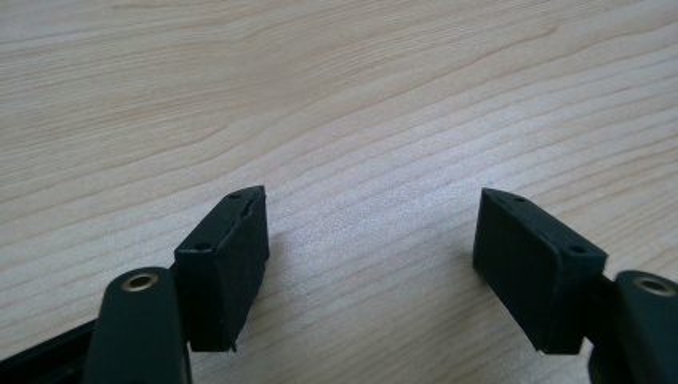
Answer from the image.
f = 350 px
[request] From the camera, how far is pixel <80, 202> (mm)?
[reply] About 115 mm.
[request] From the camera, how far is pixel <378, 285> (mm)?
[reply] About 102 mm.
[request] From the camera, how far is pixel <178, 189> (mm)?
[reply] About 118 mm.
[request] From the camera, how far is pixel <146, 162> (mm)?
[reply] About 123 mm.
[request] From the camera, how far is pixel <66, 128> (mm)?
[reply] About 130 mm.
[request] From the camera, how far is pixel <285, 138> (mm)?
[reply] About 129 mm.
